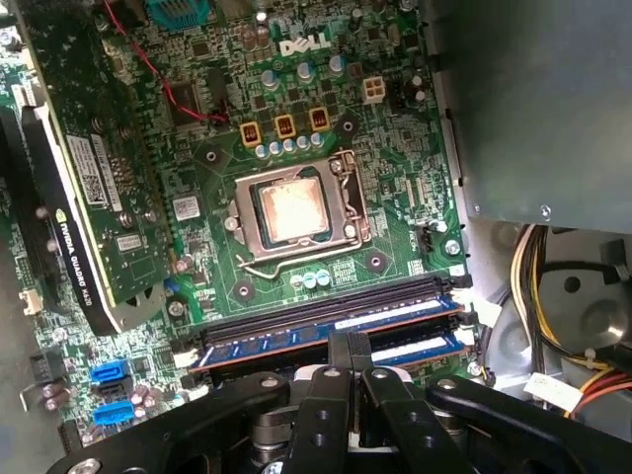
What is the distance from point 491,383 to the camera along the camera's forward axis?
0.223 meters

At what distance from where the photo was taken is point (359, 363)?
0.459ft

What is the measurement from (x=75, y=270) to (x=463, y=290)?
17.7 centimetres

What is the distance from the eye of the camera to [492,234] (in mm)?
227

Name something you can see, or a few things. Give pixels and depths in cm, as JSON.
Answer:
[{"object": "green motherboard", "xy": [326, 138], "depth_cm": 20.9}, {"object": "square metal processor socket", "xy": [294, 209], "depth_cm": 20.8}]

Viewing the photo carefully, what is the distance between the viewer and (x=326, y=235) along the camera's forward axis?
21.1 centimetres

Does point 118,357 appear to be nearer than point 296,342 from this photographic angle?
No

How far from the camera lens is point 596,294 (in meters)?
0.233

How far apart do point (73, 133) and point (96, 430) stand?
0.172 meters

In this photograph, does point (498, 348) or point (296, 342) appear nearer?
point (296, 342)

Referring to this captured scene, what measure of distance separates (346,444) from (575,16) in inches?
5.26

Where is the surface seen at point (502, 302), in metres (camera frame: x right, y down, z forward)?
(0.108, 0.036, 0.225)

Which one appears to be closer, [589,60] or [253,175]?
[589,60]

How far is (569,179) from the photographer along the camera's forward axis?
0.133 metres

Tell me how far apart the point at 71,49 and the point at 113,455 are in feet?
0.508

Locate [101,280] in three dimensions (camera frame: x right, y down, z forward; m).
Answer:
(-0.080, 0.015, 0.143)

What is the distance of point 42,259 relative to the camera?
20.9 centimetres

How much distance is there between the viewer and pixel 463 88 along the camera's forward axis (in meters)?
0.197
